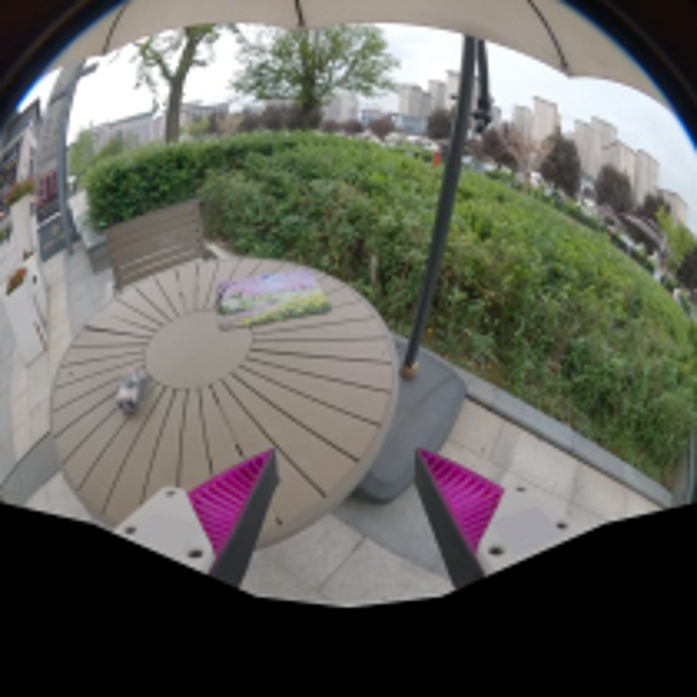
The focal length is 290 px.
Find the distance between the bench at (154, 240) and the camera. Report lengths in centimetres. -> 104.5cm
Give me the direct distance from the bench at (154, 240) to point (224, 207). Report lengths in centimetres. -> 181.0cm
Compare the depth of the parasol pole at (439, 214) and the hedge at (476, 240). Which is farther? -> the hedge
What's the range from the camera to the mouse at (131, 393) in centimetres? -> 40.5cm
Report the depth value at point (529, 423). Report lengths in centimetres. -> 146.2cm
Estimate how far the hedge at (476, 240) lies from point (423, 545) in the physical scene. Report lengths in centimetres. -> 153.9cm
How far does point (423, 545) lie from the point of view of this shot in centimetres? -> 97.3cm
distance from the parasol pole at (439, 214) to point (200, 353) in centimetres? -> 83.5cm
